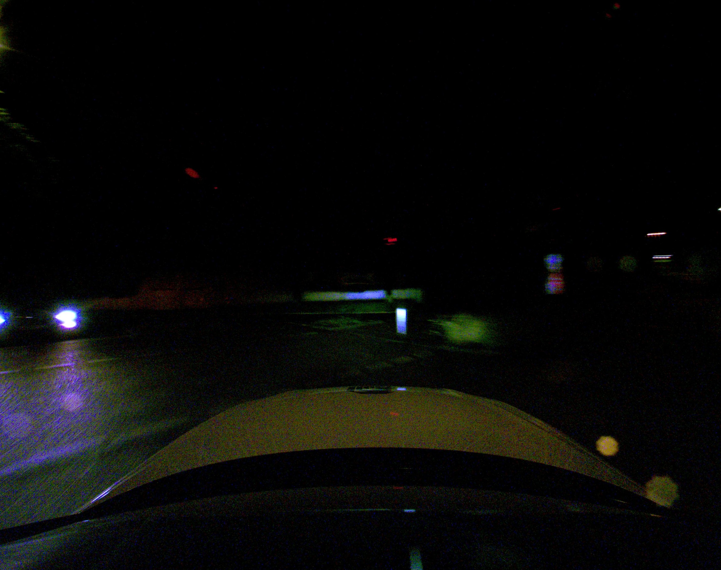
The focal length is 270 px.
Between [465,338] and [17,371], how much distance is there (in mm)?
9248

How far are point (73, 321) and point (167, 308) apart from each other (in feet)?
70.0

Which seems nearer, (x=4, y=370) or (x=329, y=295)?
(x=4, y=370)

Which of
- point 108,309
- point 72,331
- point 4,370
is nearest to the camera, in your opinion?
point 4,370

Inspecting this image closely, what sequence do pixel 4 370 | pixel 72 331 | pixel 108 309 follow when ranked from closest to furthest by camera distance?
pixel 4 370 → pixel 72 331 → pixel 108 309

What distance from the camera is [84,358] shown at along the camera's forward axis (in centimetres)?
615

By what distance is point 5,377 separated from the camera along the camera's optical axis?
4.83m

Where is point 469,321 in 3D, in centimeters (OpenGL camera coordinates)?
(275, -101, -716)

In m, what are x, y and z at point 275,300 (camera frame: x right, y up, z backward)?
(-8.95, -1.63, -26.78)

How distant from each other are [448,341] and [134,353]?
7.70 metres

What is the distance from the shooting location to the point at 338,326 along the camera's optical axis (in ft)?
31.1

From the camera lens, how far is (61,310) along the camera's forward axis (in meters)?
8.54

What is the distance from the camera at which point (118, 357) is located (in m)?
6.21

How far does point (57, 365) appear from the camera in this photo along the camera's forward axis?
18.5 ft

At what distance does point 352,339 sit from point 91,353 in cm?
643

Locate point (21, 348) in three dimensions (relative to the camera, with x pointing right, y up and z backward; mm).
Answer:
(-9219, -1714, -7217)

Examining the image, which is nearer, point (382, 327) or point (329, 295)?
point (382, 327)

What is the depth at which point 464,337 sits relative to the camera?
655cm

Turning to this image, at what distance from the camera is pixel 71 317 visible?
8.41m

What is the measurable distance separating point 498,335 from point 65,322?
12.1 m

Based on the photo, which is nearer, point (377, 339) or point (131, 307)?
point (377, 339)

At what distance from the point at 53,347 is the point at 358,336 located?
27.3 ft

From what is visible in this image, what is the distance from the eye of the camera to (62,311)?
27.0 ft
